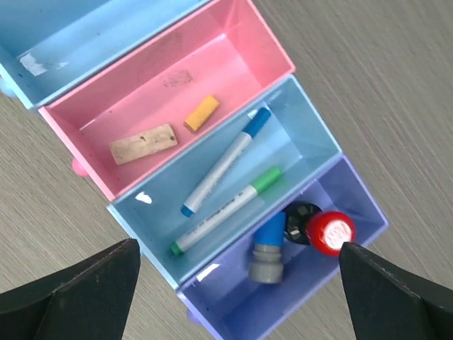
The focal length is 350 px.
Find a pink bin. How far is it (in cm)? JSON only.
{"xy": [222, 52], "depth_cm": 31.6}
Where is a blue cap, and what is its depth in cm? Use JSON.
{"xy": [259, 119], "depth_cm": 31.6}
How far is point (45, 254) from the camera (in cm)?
29.2
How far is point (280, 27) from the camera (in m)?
0.33
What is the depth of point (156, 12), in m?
0.30
